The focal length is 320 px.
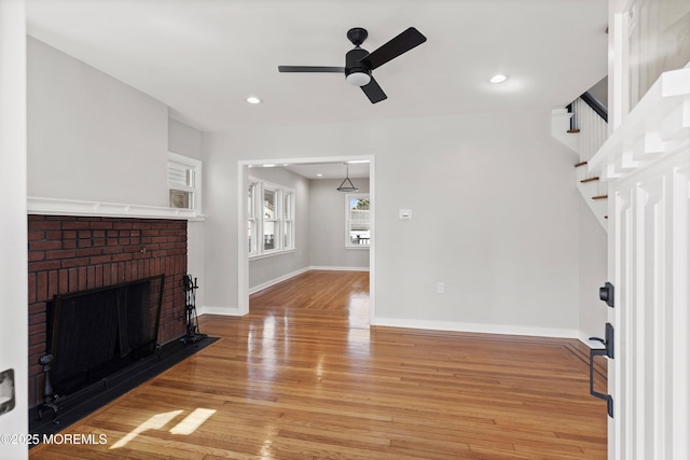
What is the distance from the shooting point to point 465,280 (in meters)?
3.90

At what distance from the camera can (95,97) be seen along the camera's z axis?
281 cm

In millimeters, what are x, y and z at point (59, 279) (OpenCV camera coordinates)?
(-2119, 369, 2379)

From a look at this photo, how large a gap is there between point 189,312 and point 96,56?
260 cm

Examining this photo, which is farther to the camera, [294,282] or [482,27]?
[294,282]

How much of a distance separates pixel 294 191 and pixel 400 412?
6405mm

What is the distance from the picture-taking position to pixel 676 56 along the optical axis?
741mm

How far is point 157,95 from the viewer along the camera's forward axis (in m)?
3.33

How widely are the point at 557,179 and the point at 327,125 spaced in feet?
9.35

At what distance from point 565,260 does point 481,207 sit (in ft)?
3.60

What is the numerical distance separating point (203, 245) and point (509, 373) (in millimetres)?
4043

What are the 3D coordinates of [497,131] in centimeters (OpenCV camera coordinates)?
(182, -117, 381)

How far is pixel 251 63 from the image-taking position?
8.70 feet

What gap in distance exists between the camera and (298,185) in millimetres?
8195

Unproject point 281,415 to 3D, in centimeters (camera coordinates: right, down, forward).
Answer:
(-43, 126, 217)

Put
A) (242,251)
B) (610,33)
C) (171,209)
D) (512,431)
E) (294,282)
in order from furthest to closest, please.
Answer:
(294,282) > (242,251) > (171,209) > (512,431) > (610,33)

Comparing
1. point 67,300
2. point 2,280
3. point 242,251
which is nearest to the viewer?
point 2,280

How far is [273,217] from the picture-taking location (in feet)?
23.8

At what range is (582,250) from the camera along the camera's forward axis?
358cm

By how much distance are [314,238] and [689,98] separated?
343 inches

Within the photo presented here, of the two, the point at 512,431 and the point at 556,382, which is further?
the point at 556,382

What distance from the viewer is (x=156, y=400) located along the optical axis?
93.3 inches

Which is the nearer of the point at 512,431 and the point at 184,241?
the point at 512,431
